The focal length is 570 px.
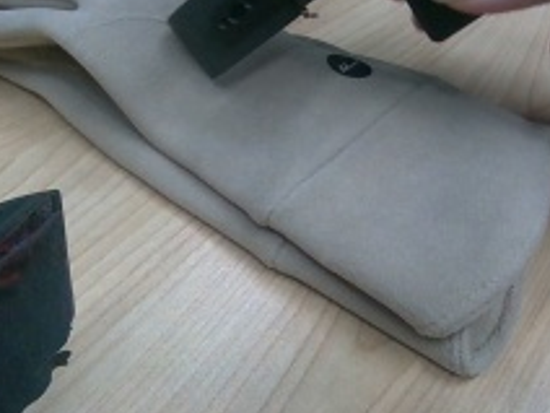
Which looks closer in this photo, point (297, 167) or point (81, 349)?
point (81, 349)

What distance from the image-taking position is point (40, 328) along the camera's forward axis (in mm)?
74

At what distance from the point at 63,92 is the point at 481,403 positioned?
17.0cm

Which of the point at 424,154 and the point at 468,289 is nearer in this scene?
the point at 468,289

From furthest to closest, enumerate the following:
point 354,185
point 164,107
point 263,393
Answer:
1. point 164,107
2. point 354,185
3. point 263,393

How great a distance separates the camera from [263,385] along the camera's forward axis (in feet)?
0.437

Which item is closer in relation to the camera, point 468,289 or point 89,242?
point 468,289

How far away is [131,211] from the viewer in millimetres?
174

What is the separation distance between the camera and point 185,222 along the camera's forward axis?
17.1 centimetres

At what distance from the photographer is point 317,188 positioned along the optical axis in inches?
6.14

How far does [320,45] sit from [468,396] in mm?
119

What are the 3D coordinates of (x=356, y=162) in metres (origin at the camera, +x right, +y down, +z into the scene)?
(0.023, -0.013, 0.160)

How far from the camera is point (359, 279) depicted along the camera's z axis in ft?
0.462

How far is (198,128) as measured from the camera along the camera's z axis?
0.173 metres

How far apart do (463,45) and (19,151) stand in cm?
18.9

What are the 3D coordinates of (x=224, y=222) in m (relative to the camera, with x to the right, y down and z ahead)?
(-0.015, 0.005, 0.166)

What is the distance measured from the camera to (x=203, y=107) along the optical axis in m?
0.175

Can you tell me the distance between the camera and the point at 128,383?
0.134 meters

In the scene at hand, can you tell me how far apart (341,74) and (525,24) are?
141mm

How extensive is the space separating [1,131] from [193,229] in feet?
0.288

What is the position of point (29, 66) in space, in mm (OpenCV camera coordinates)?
(-94, -54, 215)

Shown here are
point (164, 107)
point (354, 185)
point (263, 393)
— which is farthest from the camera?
point (164, 107)

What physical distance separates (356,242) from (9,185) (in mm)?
114
